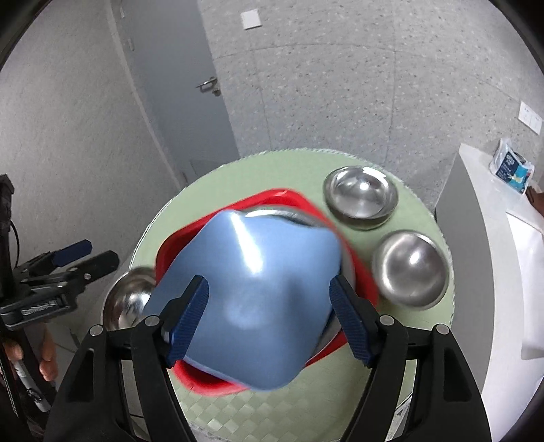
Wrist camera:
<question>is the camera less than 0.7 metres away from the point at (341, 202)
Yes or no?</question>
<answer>yes</answer>
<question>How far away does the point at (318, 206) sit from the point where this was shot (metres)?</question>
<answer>0.361 metres</answer>
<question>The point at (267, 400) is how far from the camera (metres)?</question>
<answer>0.180 metres</answer>
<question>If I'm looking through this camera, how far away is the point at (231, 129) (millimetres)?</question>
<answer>1202 millimetres</answer>
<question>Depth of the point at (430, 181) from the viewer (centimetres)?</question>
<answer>74.5 centimetres</answer>
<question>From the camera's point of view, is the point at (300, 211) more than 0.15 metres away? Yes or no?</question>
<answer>yes</answer>
